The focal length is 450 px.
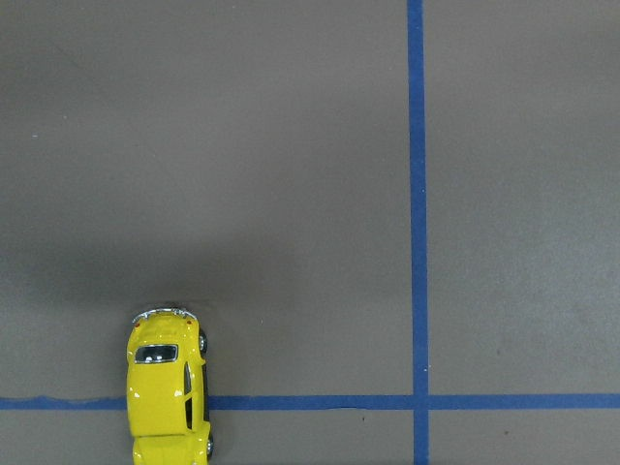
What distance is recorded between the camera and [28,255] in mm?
305

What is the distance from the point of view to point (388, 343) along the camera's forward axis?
0.978ft

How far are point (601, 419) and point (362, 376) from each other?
16.0 centimetres

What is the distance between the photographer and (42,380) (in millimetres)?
306

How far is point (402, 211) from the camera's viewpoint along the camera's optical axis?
296mm

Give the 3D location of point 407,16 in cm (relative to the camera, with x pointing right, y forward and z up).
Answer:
(6.4, 29.3, 14.0)

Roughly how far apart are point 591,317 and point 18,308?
38.5 centimetres

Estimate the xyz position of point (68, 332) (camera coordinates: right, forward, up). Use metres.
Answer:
(-0.165, 0.305, -0.070)

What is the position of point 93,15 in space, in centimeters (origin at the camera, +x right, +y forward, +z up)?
(-14.6, 30.0, 14.5)

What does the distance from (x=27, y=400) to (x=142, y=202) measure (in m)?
0.159

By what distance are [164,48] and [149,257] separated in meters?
0.140

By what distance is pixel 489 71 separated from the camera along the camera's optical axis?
29.2 centimetres

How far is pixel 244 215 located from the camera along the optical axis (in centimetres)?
29.9

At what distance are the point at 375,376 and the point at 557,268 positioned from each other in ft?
0.457

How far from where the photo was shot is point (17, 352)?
30.6 centimetres

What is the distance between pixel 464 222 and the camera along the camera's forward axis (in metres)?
0.295

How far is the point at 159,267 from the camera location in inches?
11.88

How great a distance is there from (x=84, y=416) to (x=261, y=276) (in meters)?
0.155
